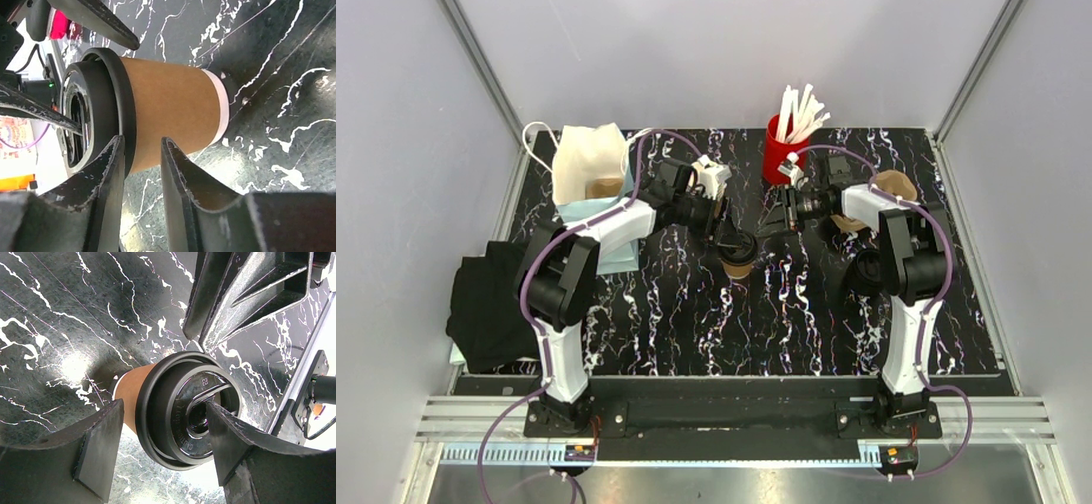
Straight-line distance, gripper fingertips to the black lid seen at column 125, row 92 (mm)? Answer: approximately 27 millimeters
In gripper-forward terms, how far away is the takeout coffee seen at column 172, row 111 from the tips (mm)? Answer: approximately 28 millimeters
Side of the takeout coffee seen at column 172, row 111 with respect to the end effector: left or right? Answer: right
